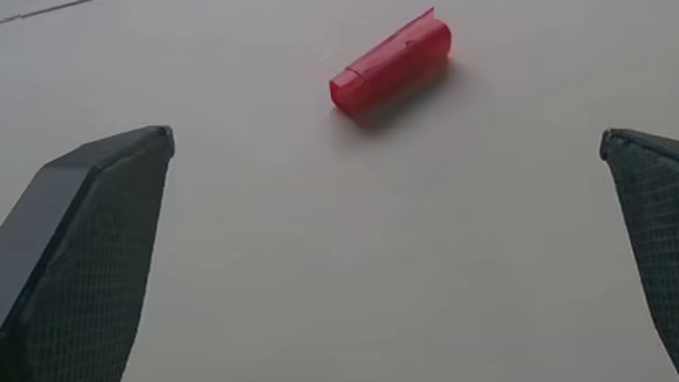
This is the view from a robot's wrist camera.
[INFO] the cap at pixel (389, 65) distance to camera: 17 cm
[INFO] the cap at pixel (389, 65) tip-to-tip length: 4 cm
